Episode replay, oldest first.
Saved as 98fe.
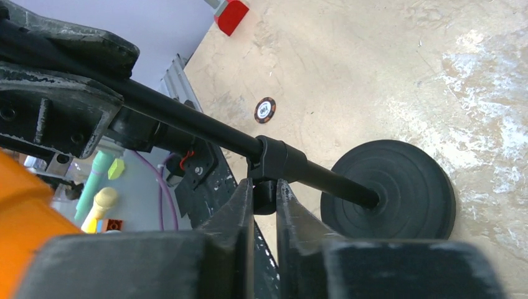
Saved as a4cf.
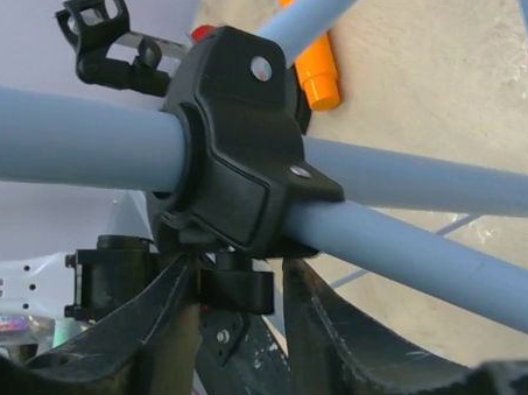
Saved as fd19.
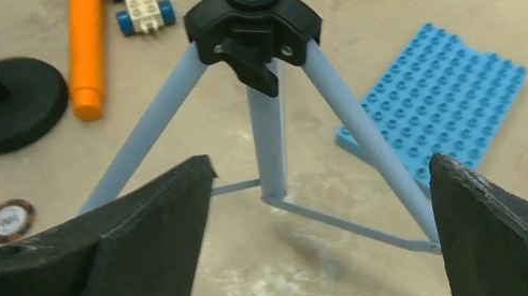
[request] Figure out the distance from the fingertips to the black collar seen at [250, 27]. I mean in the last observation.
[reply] 9.3 centimeters from the fingertips.
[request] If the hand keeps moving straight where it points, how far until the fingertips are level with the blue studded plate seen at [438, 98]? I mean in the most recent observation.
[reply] About 25.1 centimeters.
